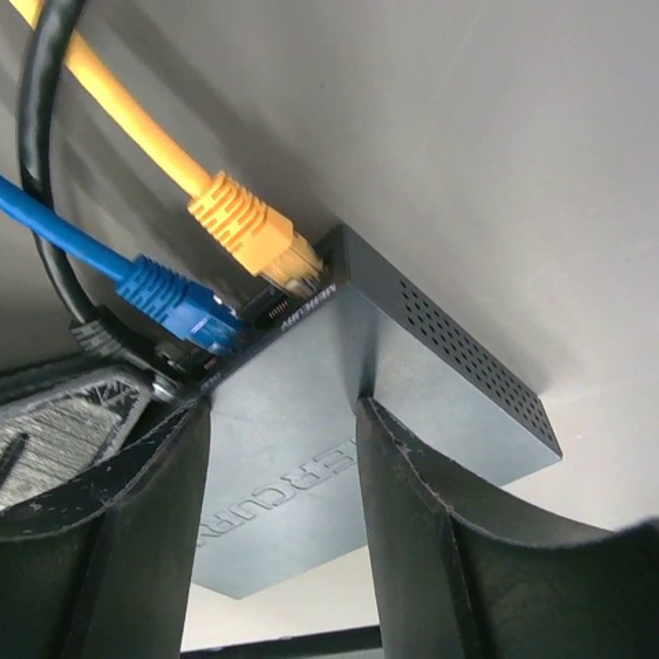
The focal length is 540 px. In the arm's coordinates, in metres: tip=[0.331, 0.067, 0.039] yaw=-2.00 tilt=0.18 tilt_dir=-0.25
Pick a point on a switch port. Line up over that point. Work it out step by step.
Switch port: pixel (186, 364)
Where the gripper would land: (281, 407)
Offset right in the picture ≈ -0.029 m
Offset up in the picture ≈ 0.002 m
Picture right, in the arm's axes = (cos(yaw), sin(yaw)) = (cos(-2.00), sin(-2.00)) = (-0.416, -0.909)
Picture up, in the arm's axes = (-sin(yaw), cos(yaw)) = (0.909, -0.416)
Move = offset right · picture right + offset up · picture up = -0.029 · (-0.416, -0.909) + 0.002 · (0.909, -0.416) = (0.014, 0.026) m
New position = tip + move = (0.331, 0.067) + (0.014, 0.026) = (0.345, 0.093) m
Distance to move = √(0.014² + 0.026²) = 0.030 m
Lined up before the move (within 0.02 m)? 0.030 ≥ 0.02, so no
